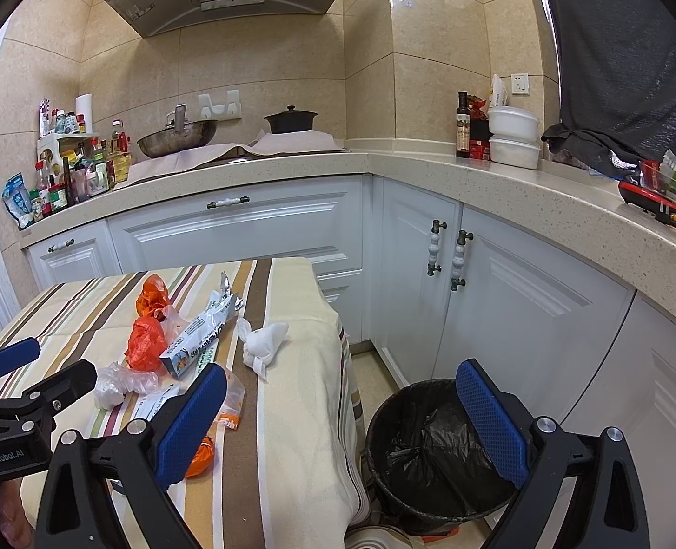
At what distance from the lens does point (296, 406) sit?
235mm

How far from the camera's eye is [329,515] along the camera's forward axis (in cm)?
14.3

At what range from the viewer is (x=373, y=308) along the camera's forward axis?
3.284ft

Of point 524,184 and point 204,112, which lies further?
point 204,112

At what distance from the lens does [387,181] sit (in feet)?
2.42

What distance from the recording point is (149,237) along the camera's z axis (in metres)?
0.69

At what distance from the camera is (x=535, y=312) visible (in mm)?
344

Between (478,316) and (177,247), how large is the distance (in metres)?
0.78

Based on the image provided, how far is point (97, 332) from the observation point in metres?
0.32

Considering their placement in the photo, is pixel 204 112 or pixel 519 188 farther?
pixel 204 112

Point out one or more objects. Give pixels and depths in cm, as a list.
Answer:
- black-lined bin [434,448]: 42.0 cm

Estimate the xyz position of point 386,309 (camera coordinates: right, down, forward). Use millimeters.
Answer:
(153, 110, 885)

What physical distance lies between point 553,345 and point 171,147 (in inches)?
43.27

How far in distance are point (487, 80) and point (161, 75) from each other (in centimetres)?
138.9

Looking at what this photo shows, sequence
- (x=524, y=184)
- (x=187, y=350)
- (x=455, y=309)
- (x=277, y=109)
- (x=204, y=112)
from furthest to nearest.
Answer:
(x=277, y=109)
(x=204, y=112)
(x=455, y=309)
(x=524, y=184)
(x=187, y=350)

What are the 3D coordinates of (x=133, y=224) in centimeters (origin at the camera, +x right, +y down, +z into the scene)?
(-58.4, -14.9, 65.4)

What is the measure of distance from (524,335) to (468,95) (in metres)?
0.80

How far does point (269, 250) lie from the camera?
2.697ft
